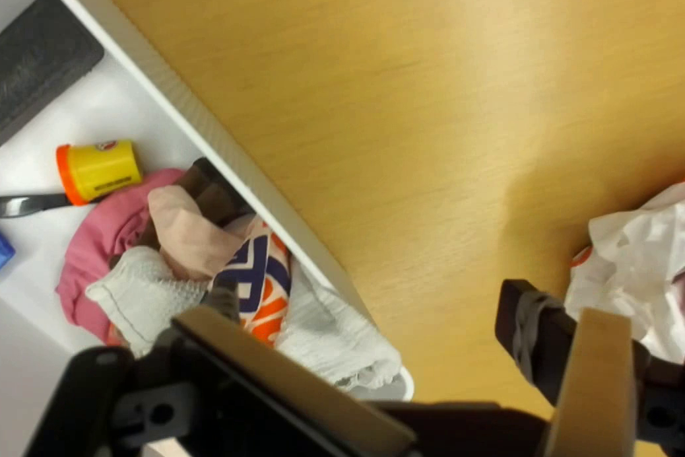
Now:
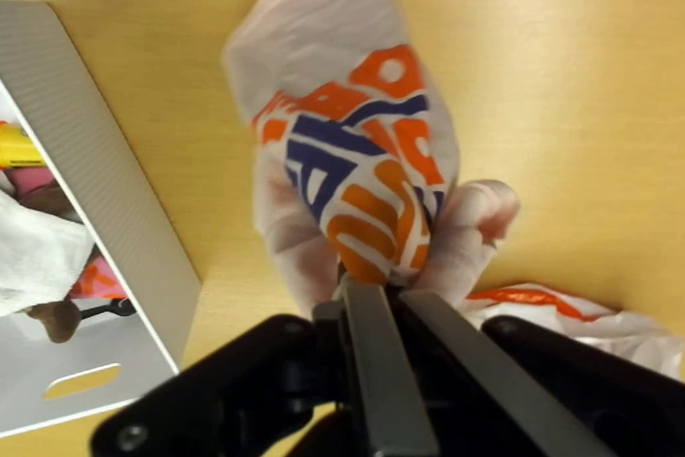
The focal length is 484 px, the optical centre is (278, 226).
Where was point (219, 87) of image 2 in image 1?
[317, 15]
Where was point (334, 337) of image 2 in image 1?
on the gripper
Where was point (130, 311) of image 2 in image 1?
hidden
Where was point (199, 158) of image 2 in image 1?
[311, 116]
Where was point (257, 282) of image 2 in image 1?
[412, 252]
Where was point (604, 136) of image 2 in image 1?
out of view
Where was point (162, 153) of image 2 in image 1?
[264, 126]
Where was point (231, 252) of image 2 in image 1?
[373, 225]
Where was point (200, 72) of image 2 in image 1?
[291, 4]
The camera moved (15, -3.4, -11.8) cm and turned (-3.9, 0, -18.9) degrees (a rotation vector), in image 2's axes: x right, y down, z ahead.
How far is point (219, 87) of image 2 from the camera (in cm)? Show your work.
Match in image 1: (317, 15)
Lens distortion: small
With the camera's turn undone = (317, 15) rotated by (3.9, 0, 18.9) degrees = (392, 0)
Disparity in x = 392 − 219 = 173 px
Pixels from centre = 392 − 278 = 114 px
Depth = (focal length × move right − pixels from centre × move ahead) / disparity = (484 × 15 − 114 × (-11.8)) / 173 = (7260 − (-1345.2)) / 173 = 8605.2 / 173 = 49.7 cm
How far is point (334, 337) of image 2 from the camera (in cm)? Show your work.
Match in image 1: it moves with the camera, so can't triangulate
Depth by eye ≈ 11.8 cm
